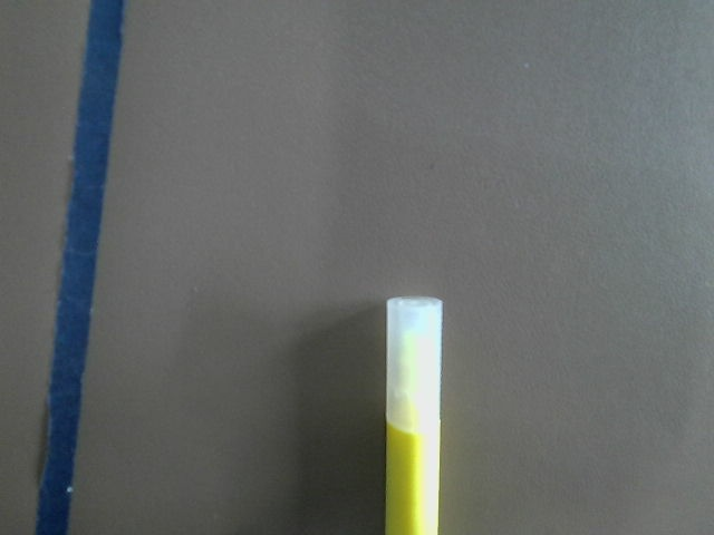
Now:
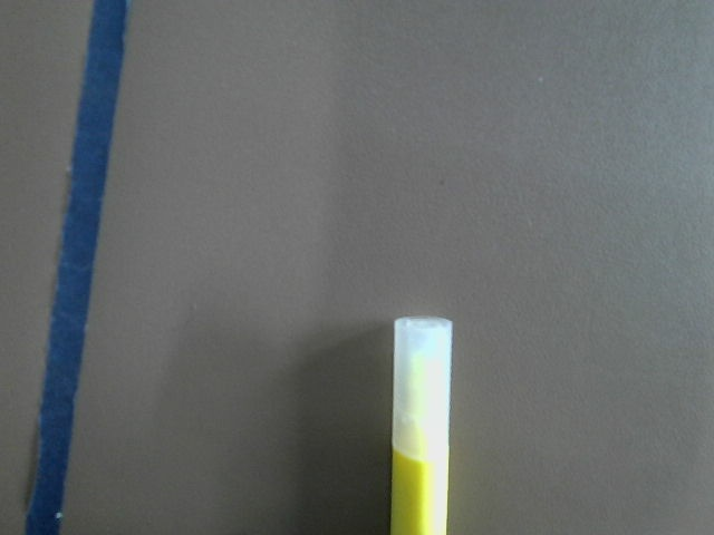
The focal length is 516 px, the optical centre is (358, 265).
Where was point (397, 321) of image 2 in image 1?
[390, 301]
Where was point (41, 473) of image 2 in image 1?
[52, 449]
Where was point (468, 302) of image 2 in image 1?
[457, 282]
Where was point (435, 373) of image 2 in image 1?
[426, 350]
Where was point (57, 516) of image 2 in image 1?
[68, 490]
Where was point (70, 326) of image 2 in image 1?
[76, 309]
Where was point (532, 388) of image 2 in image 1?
[520, 364]
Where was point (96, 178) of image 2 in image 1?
[98, 167]
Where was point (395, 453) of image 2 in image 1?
[389, 426]
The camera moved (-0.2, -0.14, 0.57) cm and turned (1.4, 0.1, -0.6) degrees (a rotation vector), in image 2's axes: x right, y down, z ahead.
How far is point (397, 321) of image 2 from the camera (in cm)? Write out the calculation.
Same point in image 1: (390, 301)
Lens distortion: small
With the camera's turn undone = (390, 301) rotated by (-1.4, -0.1, 0.6) degrees = (389, 314)
Shift in x = 389 − 397 = -8 px, too small to triangulate
Depth ≈ 14.5 cm
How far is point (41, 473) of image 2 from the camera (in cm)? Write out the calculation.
Same point in image 1: (52, 449)
Lens distortion: small
With the camera's turn undone = (52, 449) rotated by (-1.4, -0.1, 0.6) degrees = (46, 460)
Shift in y = 460 − 473 = -13 px
Pixels from centre = 460 − 265 = 195 px
Depth = (focal length × move down − pixels from centre × move ahead) / shift = (516 × (-0.14) − 195 × 0.57) / (-13) = (-72.24 − 111.15) / (-13) = -183.39 / (-13) = 14.1 cm
